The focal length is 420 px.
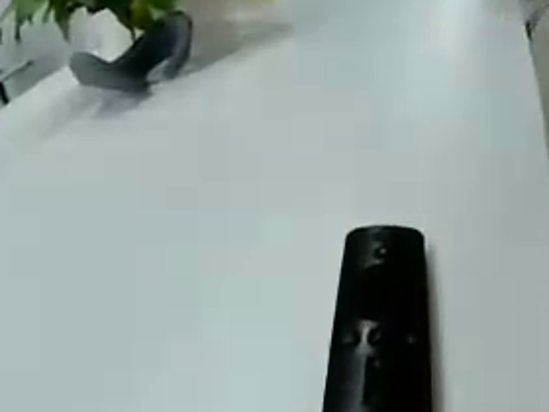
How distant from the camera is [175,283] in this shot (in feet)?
0.687

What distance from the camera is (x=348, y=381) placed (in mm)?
117

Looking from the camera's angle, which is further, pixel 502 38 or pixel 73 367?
pixel 502 38

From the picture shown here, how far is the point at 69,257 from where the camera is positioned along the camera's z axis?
0.253 metres

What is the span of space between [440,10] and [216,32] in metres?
0.456

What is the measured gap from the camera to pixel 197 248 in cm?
22.8

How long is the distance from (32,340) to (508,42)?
0.647 m

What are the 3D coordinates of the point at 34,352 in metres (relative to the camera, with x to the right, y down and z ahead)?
(-0.139, 0.068, 0.194)

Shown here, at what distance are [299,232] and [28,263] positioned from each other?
0.660ft

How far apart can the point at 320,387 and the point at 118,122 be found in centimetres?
39.7

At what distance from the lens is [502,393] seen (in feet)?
0.406

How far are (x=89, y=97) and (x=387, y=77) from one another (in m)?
0.455

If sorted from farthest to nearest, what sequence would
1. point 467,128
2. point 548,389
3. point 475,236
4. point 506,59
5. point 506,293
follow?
point 506,59, point 467,128, point 475,236, point 506,293, point 548,389

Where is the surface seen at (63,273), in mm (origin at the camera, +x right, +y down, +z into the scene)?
(-138, 34, 241)

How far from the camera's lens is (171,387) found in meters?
0.159

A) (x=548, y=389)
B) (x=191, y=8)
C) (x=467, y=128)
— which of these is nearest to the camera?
(x=548, y=389)

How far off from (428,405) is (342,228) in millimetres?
115

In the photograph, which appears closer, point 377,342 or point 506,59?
point 377,342

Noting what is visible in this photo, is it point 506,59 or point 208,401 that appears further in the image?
point 506,59

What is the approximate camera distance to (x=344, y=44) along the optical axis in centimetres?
53.1

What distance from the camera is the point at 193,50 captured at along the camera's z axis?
555 millimetres

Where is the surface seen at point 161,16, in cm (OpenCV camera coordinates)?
(-17.0, -27.2, 53.2)

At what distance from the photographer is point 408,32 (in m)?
0.564
